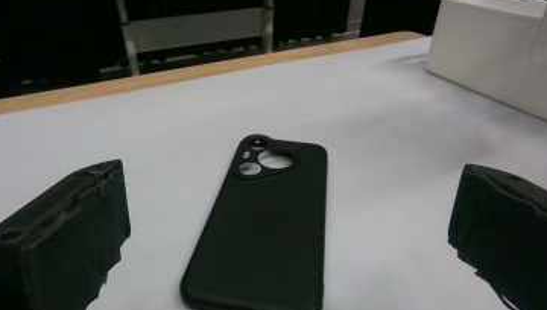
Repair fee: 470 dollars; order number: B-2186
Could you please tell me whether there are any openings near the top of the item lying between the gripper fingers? Yes, there are openings near its top.
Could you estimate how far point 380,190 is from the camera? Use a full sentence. From the lens, point 380,190 is about 261 millimetres away.
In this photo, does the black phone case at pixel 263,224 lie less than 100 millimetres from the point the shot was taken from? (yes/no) no
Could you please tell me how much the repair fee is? The repair fee is 470 dollars.
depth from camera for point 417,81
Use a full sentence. Relative to the camera, point 417,81 sits at a depth of 446 millimetres.
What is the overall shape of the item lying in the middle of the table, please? A rectangle with rounded corners
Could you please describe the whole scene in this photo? A black phone case lies on a white tabletop with a wooden edge, between two dark gripper fingers at the sides of the view. A white, box-like object sits at the upper right, and the background beyond the table is mostly dark.
